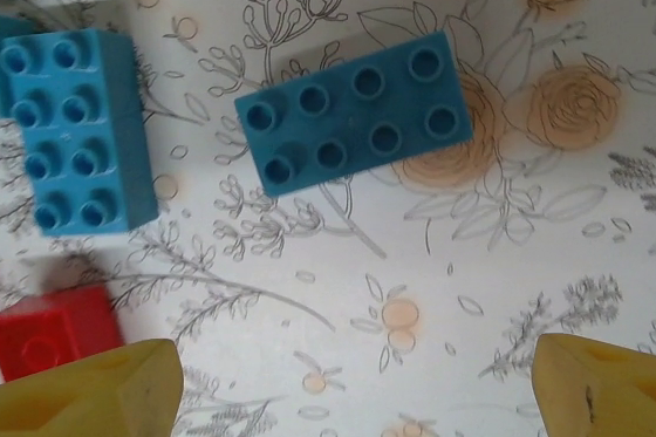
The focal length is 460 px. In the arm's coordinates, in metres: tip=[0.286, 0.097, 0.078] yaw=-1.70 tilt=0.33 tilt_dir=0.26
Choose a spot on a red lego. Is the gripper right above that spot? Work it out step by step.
Red lego: pixel (49, 330)
Spot straight below the gripper: (378, 261)
Offset right in the picture ≈ -0.109 m
Offset up in the picture ≈ -0.020 m
Picture right, in the arm's axes = (cos(yaw), sin(yaw)) = (cos(-1.70), sin(-1.70)) = (-0.129, -0.992)
Picture up, in the arm's axes = (-sin(yaw), cos(yaw)) = (0.992, -0.129)
Move = offset right · picture right + offset up · picture up = -0.109 · (-0.129, -0.992) + (-0.020) · (0.992, -0.129) = (-0.006, 0.111) m
Target = tip + move = (0.286, 0.097) + (-0.006, 0.111) = (0.280, 0.208) m
Length of the move = √((-0.006)² + 0.111²) = 0.111 m
Lined up (within 0.02 m)? 0.111 ≥ 0.02, so no
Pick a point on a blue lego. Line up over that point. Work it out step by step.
Blue lego: pixel (354, 110)
Spot straight below the gripper: (378, 261)
Offset right in the picture ≈ -0.006 m
Offset up in the picture ≈ 0.051 m
Picture right, in the arm's axes = (cos(yaw), sin(yaw)) = (cos(-1.70), sin(-1.70)) = (-0.129, -0.992)
Picture up, in the arm's axes = (-sin(yaw), cos(yaw)) = (0.992, -0.129)
Move = offset right · picture right + offset up · picture up = -0.006 · (-0.129, -0.992) + 0.051 · (0.992, -0.129) = (0.051, -0.001) m
Target = tip + move = (0.286, 0.097) + (0.051, -0.001) = (0.337, 0.096) m
Length of the move = √(0.051² + (-0.001)²) = 0.051 m
Lined up before the move (within 0.02 m)? 0.051 ≥ 0.02, so no
